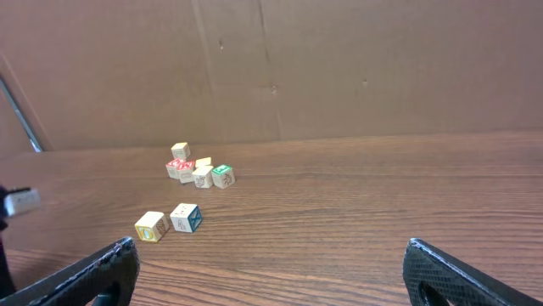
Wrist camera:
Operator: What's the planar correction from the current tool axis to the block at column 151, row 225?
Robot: 6.6 inches left; 7.2 inches down.
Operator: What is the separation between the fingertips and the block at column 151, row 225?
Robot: Approximately 13.4 inches.
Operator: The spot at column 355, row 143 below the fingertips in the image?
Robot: No.
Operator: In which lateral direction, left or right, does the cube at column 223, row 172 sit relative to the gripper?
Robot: Left.
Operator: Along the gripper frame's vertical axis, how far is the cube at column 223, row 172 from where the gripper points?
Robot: 6.5 inches down.
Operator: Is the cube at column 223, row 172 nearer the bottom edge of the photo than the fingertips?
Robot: No.
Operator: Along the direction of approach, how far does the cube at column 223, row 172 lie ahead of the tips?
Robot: Approximately 14.1 inches.
